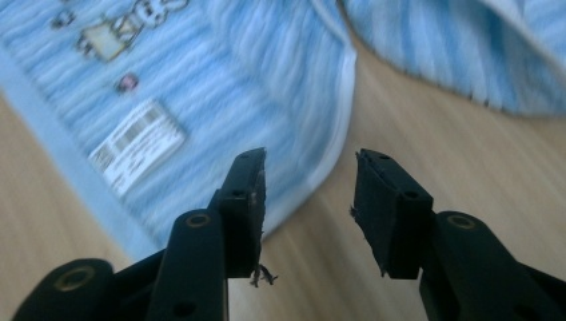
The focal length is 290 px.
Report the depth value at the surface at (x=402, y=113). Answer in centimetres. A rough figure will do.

~15 centimetres

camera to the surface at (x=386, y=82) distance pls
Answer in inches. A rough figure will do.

~6 inches

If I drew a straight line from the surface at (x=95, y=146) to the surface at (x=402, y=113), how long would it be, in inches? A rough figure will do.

~6 inches

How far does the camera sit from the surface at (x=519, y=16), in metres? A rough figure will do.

~0.16 metres

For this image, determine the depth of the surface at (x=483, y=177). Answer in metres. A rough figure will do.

~0.14 metres

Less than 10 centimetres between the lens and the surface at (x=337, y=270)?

no

